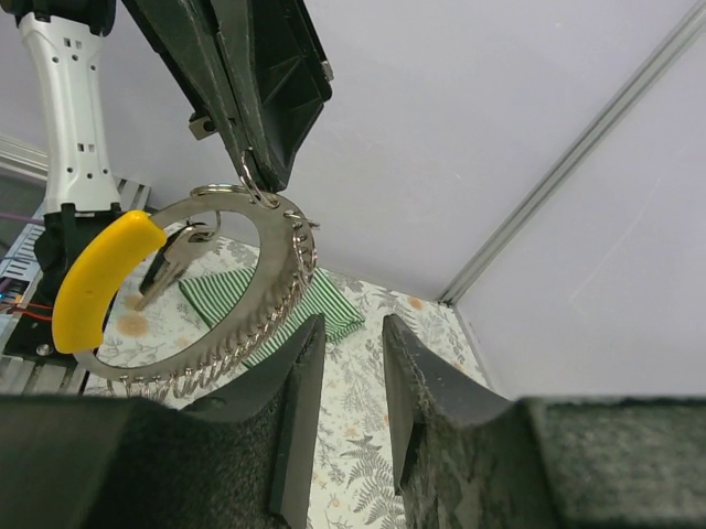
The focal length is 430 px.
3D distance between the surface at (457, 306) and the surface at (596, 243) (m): 0.376
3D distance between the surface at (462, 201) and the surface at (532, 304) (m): 0.260
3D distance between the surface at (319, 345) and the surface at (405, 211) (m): 0.813
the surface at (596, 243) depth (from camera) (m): 0.797
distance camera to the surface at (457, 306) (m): 1.086
